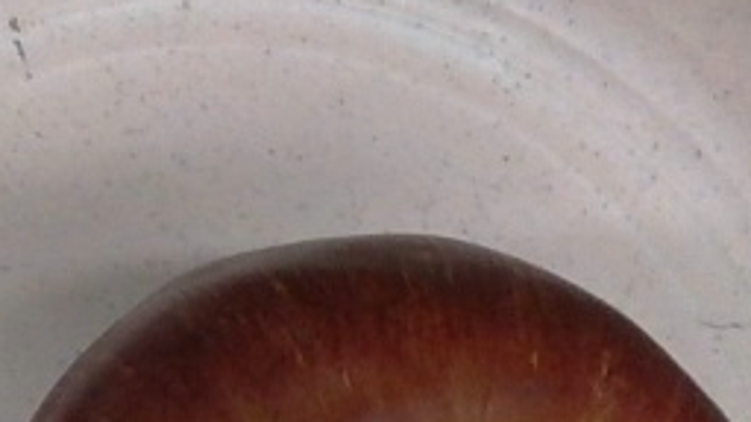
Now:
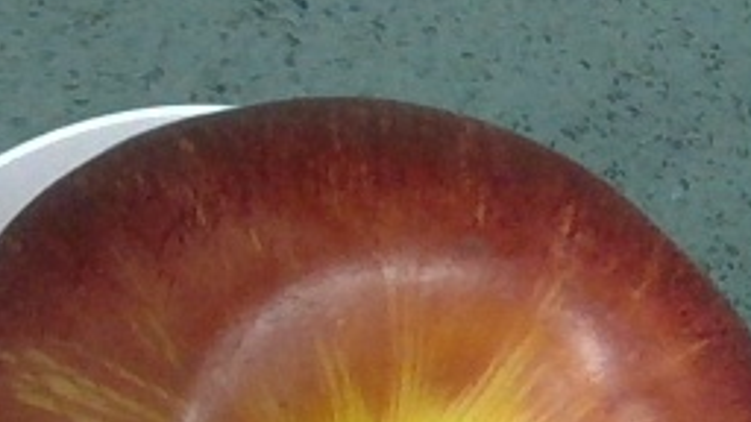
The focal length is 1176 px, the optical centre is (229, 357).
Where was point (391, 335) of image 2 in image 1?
moved
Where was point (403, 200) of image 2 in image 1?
moved
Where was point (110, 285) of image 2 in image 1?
moved
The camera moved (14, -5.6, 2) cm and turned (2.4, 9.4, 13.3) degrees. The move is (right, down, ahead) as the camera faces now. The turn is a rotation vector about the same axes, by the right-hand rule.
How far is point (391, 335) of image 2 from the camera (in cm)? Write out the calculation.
In image 1: it moved, so can't triangulate
Depth by eye ≈ 8.2 cm
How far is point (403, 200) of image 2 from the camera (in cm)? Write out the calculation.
In image 1: it moved, so can't triangulate
Depth by eye ≈ 8.6 cm
